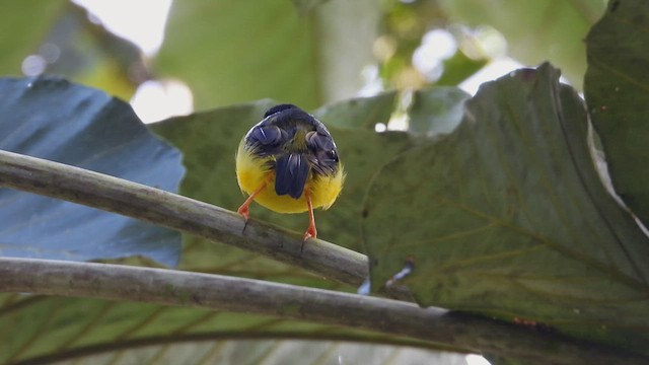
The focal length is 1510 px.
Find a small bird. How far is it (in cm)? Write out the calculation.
Position in the image: (289, 164)
Endpoints: (268, 110), (316, 235)
Size in the image = sqrt((316 - 268)**2 + (235 - 110)**2) = 134 px
True size ~ 6.8 cm
Distance from the camera = focal length * true size / size in the image = 1510 * 6.8 / 134 = 76.6 cm
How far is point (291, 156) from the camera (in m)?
0.761
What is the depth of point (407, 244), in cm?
59.2
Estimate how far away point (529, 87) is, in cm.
60.9
